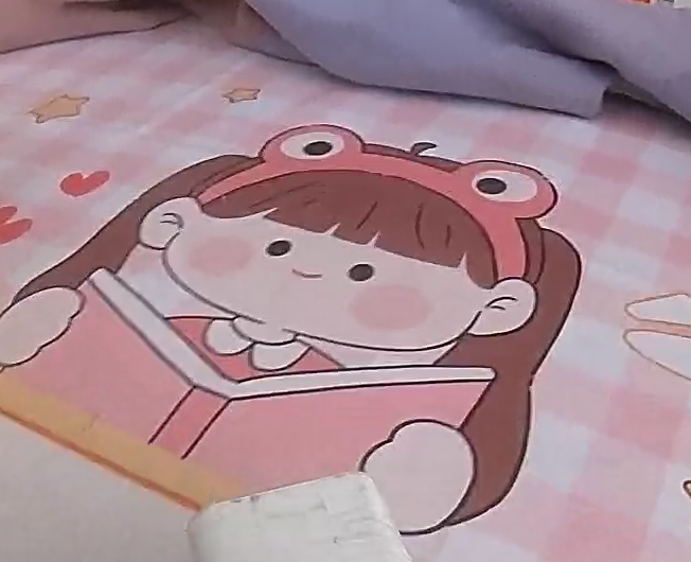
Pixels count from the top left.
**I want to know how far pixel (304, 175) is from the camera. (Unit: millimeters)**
Approx. 364 mm

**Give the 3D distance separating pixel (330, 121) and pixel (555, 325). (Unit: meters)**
Approx. 0.179 m

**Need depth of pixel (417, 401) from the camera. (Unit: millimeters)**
Approx. 253 mm

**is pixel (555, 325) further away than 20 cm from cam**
Yes

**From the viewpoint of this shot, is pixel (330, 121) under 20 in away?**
Yes

